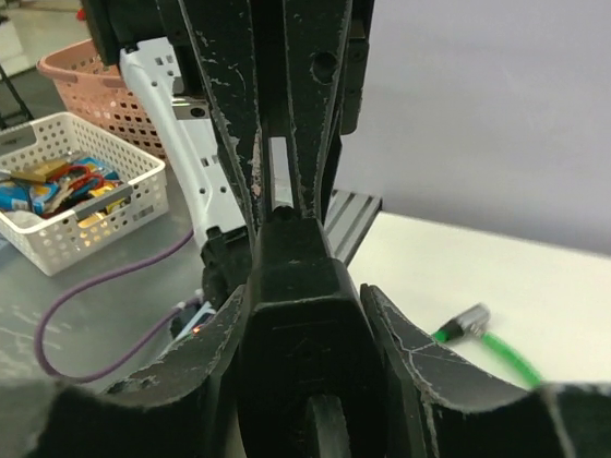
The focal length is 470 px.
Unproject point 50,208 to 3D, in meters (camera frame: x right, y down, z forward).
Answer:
(-0.362, -0.028, 0.681)

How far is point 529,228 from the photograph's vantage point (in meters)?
0.65

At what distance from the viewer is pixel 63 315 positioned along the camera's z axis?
1.836 ft

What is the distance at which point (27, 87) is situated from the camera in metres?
3.57

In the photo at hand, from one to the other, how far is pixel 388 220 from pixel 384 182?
0.226 feet

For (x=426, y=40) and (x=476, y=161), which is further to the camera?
(x=476, y=161)

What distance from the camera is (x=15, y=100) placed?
3.19 metres

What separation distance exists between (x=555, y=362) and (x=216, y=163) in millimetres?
386

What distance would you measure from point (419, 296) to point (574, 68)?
0.31 m

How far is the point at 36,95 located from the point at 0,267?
3341mm

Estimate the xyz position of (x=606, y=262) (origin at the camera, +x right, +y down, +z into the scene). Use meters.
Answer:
(0.377, 0.042, 0.575)

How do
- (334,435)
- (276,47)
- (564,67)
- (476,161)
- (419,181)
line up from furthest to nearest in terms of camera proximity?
(419,181)
(476,161)
(564,67)
(276,47)
(334,435)

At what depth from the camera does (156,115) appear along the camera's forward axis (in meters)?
0.43

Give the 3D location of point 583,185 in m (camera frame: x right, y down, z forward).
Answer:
(0.354, -0.055, 0.588)

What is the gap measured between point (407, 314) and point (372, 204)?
23.0 cm

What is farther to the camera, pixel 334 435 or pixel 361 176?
pixel 361 176

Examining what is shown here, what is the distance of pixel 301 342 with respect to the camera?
0.09 meters

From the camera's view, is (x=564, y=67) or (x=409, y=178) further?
(x=409, y=178)

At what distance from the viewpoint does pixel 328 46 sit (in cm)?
13.7

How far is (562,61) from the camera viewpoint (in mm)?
522

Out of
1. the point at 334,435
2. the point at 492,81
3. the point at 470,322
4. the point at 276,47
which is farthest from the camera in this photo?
the point at 492,81

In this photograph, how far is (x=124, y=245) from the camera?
66.3 cm

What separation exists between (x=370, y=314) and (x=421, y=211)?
0.62 metres
